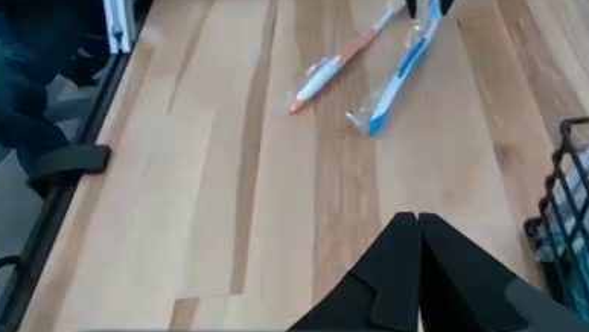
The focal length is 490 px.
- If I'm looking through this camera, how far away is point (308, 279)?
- Measured from the camera, point (308, 279) is 0.315 m away.
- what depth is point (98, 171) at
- Measured from the camera, point (98, 171) is 0.408 m away.
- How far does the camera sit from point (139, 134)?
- Point (139, 134) is at a depth of 0.432 m.
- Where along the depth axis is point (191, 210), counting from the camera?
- The distance from the camera to point (191, 210) is 0.369 m.
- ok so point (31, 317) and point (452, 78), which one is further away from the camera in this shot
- Of the pair point (31, 317) and point (452, 78), the one farther out is point (452, 78).
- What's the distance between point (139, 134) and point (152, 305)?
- The distance of point (139, 134) from point (152, 305) is about 0.159 m.
